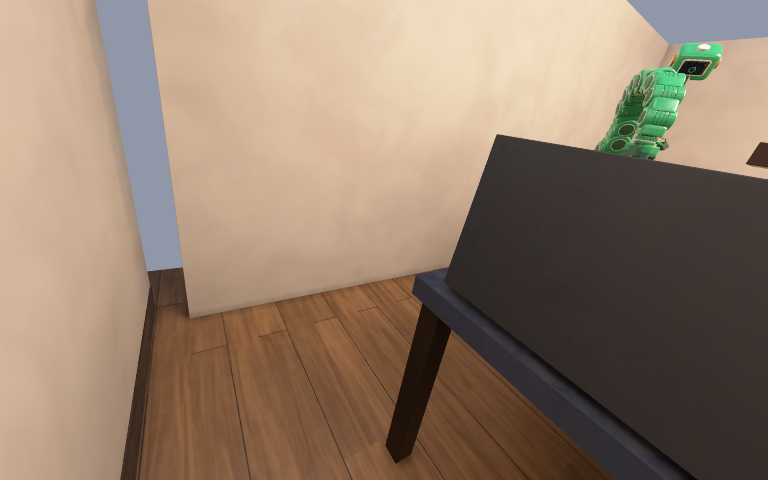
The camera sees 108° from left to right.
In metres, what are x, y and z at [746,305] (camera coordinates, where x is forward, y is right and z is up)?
(0.326, 0.418, -0.076)

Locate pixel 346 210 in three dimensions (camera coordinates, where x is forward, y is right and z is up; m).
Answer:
(1.676, -0.222, 0.175)

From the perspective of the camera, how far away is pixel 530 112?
7.206ft

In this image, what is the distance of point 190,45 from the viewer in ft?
3.383

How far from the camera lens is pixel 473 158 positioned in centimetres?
207.0

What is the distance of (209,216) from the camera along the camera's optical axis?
1298 millimetres

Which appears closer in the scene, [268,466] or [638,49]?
[268,466]

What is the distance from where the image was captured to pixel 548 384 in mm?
487

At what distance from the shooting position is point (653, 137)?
1025mm

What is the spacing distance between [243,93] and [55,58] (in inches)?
24.42

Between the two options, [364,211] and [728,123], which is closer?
[364,211]

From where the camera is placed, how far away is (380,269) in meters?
2.033

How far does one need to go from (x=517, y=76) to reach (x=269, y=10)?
5.371 ft

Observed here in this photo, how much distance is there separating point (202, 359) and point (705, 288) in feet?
5.123

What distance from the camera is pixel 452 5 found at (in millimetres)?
1500

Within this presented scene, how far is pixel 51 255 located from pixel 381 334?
130.7 centimetres

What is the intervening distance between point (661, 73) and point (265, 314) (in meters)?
2.029

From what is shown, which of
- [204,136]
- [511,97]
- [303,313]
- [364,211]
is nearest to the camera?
[204,136]

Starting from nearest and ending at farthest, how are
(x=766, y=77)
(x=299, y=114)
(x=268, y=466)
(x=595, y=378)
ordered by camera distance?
(x=595, y=378) < (x=268, y=466) < (x=299, y=114) < (x=766, y=77)

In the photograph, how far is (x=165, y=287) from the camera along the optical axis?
1632mm

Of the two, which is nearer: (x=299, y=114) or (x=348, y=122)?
(x=299, y=114)

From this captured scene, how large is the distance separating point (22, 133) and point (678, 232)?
986 millimetres

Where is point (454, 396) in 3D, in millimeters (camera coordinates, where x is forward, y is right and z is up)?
(1277, 318, -707)
